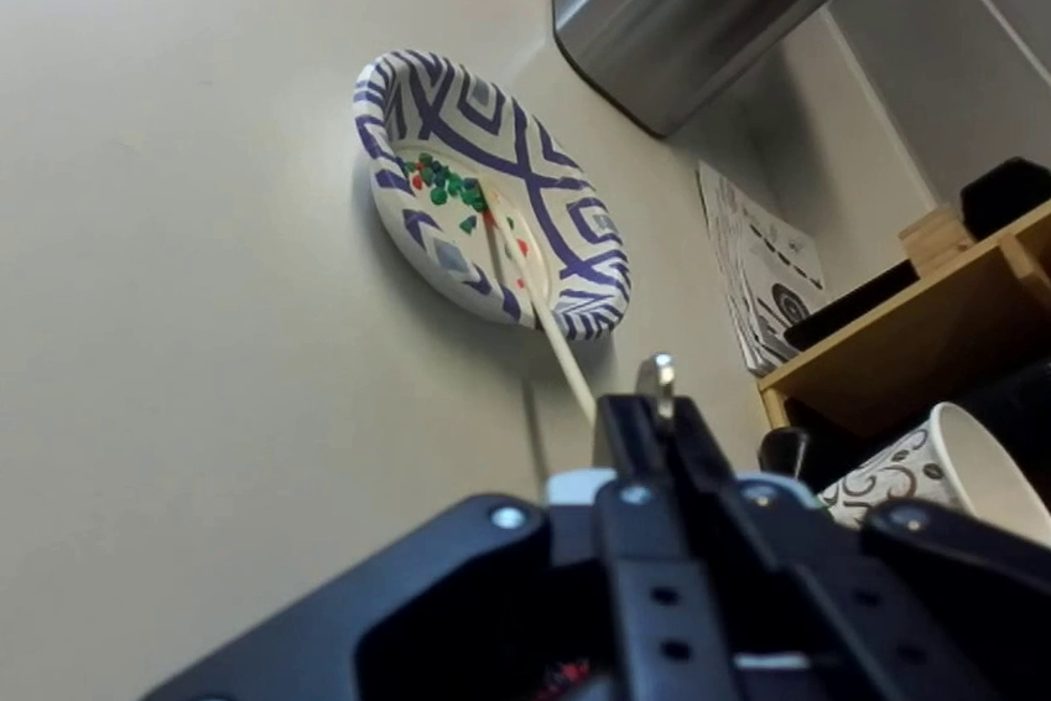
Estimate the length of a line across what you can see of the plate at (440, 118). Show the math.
Real size ≈ 14.2 cm
Edge pixels: (359, 76), (612, 329)
Size in the image = √((612 − 359)² + (329 − 76)²) = 358 px
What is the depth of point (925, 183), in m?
0.668
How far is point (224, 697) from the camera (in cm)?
8.9
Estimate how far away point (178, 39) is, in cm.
34.8
